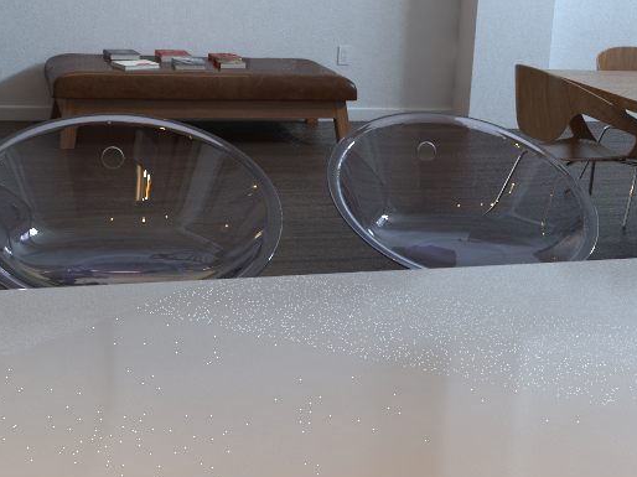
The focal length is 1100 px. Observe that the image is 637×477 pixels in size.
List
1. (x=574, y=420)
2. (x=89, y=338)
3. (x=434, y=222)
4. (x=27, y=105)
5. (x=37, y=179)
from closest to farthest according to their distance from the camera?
(x=574, y=420)
(x=89, y=338)
(x=37, y=179)
(x=434, y=222)
(x=27, y=105)

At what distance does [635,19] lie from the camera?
817 cm

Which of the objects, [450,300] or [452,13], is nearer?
[450,300]

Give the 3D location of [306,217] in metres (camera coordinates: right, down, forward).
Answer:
(-0.05, -0.10, 5.25)

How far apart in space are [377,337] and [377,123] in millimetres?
825

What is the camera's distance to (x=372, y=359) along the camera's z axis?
1390 mm

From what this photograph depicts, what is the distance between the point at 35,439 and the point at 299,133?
242 inches

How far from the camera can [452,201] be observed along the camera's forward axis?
7.44ft

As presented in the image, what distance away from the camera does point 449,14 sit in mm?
7753

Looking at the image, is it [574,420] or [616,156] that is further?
[616,156]

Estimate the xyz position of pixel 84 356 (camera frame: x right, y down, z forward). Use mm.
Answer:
(-280, 140, 1370)

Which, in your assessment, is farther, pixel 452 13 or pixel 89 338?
pixel 452 13

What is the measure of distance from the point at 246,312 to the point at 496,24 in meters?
6.37

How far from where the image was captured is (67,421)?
1.20 m

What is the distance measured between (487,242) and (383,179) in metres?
0.24

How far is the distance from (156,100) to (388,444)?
18.1 ft

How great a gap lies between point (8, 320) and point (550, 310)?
748 millimetres

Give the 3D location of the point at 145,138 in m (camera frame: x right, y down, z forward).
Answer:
(-0.32, -0.19, 2.06)

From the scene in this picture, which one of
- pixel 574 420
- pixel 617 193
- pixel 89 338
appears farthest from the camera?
pixel 617 193

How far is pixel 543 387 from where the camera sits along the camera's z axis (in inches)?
52.3

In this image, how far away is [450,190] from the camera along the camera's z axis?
2.27 metres

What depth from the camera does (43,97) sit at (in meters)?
7.17

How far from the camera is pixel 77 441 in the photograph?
116 centimetres
